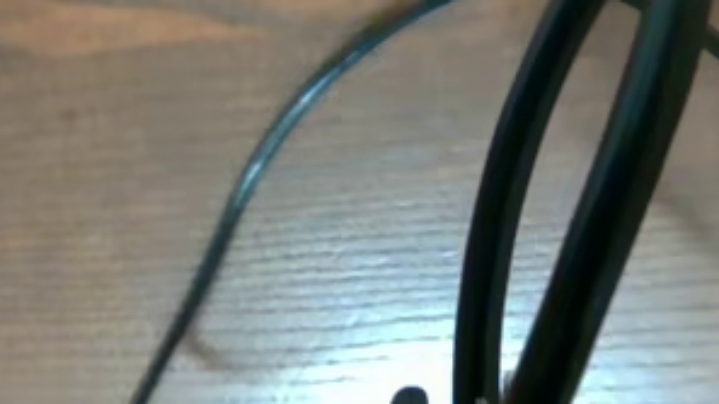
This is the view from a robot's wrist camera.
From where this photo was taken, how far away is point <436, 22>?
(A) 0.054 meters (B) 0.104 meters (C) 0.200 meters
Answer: C
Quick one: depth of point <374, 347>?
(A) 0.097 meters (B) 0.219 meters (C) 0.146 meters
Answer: B
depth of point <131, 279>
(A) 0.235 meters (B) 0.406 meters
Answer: A
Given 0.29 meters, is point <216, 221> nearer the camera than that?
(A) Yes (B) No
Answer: A
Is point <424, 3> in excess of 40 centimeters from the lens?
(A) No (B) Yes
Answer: A
